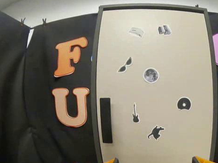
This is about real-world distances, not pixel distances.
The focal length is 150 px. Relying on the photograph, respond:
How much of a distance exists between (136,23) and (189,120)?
36.1 cm

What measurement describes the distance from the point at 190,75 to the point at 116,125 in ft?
0.84

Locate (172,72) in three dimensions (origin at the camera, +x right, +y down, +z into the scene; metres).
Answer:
(0.168, -0.030, 0.386)

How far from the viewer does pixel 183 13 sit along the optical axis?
40.2 centimetres

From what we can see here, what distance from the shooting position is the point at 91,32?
1.05 metres

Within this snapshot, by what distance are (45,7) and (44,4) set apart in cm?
8.9

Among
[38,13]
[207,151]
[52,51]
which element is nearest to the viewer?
[207,151]

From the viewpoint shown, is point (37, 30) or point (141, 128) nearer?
point (141, 128)

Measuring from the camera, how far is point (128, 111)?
0.40 metres

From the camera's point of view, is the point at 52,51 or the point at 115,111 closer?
the point at 115,111

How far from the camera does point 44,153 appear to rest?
100.9 cm

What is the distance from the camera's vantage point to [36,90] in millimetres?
1105

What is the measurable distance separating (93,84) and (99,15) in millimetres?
261

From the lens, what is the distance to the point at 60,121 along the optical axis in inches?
40.60

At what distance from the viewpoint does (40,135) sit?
1043 mm

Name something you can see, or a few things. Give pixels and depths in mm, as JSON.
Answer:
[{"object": "shoe cabinet door", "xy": [154, 105], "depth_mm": 387}]

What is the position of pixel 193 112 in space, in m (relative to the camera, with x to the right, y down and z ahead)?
(0.222, 0.096, 0.358)

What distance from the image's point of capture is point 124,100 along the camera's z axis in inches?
16.05
